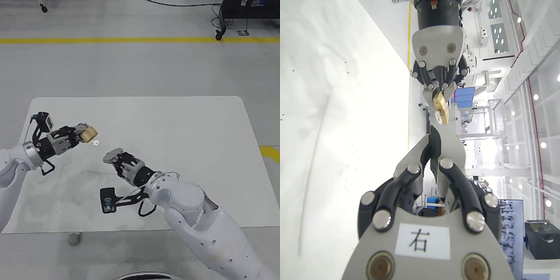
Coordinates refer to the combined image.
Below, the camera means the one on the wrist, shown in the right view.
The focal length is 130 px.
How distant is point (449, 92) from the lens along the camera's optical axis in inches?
7.48

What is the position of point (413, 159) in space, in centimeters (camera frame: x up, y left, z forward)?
(-1.5, 0.4, 9.8)

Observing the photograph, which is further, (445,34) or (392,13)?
(392,13)

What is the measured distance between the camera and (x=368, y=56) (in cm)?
35.8

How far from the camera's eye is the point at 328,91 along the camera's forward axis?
0.251 metres

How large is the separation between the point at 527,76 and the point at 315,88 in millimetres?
6658

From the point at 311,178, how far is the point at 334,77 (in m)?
0.209

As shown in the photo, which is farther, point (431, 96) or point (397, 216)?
point (431, 96)

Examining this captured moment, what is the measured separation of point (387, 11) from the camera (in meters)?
1.722

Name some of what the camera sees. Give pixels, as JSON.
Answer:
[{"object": "small silver key", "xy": [438, 117]}]

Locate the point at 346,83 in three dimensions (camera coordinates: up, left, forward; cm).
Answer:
(13.4, 17.4, 29.1)

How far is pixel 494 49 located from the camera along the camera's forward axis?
17.290 feet

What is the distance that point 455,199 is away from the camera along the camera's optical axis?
0.076 metres

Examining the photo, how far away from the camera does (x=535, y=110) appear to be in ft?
14.693

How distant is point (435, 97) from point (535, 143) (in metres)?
6.192

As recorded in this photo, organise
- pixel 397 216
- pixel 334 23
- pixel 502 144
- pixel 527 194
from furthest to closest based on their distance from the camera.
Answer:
pixel 502 144 → pixel 527 194 → pixel 334 23 → pixel 397 216

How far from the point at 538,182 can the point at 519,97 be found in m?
3.609

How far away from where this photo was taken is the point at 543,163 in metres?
4.212
